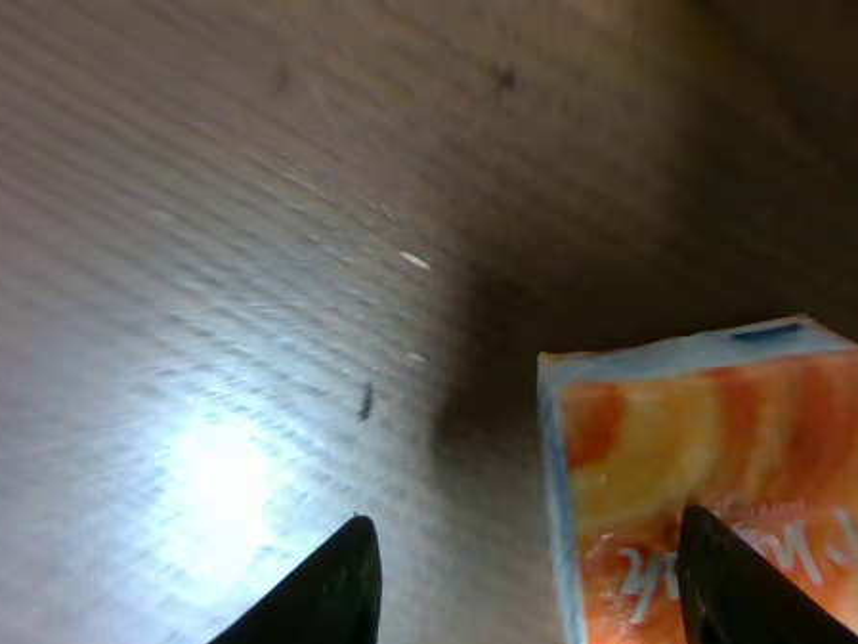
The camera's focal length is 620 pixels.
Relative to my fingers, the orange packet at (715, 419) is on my right.
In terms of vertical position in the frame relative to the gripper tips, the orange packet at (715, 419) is further up.
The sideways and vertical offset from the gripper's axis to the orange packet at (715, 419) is 3.0 cm to the right and 2.1 cm up.
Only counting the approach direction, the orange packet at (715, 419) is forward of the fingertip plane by 0.9 cm.
